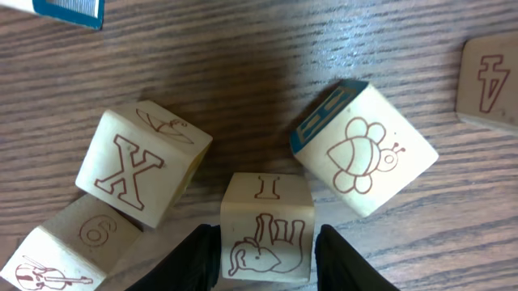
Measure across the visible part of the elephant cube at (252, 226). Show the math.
Physical span ≈ 3.1 cm
Opposite edges: (220, 225), (313, 229)
Span in the image = √((313 - 220)² + (229 - 225)²) = 93 px
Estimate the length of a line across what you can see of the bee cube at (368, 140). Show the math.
Physical span ≈ 2.9 cm
Opposite edges: (327, 185), (397, 110)
Span in the image = √((397 - 327)² + (185 - 110)²) = 103 px
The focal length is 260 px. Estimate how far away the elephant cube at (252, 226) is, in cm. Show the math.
Depth = focal length · physical span / span in the image = 260 · 3.1 / 93 = 8.7 cm
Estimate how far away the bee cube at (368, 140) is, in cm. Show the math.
Depth = focal length · physical span / span in the image = 260 · 2.9 / 103 = 7.3 cm
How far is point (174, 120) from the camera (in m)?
0.100
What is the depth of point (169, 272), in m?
0.061
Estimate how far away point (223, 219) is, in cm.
8.9
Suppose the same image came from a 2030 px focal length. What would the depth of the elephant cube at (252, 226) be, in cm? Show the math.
Depth = focal length · physical span / span in the image = 2030 · 3.1 / 93 = 67.7 cm
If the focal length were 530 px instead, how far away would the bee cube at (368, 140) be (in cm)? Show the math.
Depth = focal length · physical span / span in the image = 530 · 2.9 / 103 = 14.9 cm
